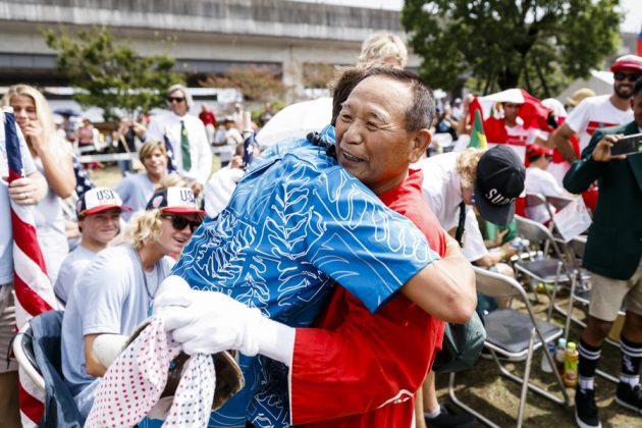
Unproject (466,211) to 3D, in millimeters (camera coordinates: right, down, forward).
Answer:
(836, -15, 2789)

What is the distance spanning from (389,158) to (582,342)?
250 centimetres

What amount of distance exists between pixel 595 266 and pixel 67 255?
129 inches

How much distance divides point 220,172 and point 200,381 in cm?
178

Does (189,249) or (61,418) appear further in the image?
(61,418)

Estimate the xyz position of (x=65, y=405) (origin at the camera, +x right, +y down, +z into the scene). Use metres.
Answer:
(-0.97, 0.72, 1.83)

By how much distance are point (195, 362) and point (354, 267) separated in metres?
0.41

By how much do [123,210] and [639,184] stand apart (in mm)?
3171

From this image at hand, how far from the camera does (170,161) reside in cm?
528

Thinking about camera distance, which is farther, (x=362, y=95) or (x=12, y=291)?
(x=12, y=291)

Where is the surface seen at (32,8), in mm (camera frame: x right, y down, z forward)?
(-12902, -9170, 21625)

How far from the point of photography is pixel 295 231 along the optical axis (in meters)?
1.12

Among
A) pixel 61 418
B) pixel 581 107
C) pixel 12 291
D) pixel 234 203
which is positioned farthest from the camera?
pixel 581 107

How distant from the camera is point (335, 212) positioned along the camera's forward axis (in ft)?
3.53

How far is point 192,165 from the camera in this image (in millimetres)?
5492

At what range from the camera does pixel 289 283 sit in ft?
3.87

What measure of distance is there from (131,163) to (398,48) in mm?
10850

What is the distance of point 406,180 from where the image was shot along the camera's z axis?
1357 millimetres

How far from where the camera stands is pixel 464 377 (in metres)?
3.55

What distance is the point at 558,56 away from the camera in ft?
62.0

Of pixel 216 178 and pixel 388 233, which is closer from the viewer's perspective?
pixel 388 233

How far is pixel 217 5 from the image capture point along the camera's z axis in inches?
1009

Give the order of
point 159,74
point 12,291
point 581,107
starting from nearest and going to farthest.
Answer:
point 12,291
point 581,107
point 159,74
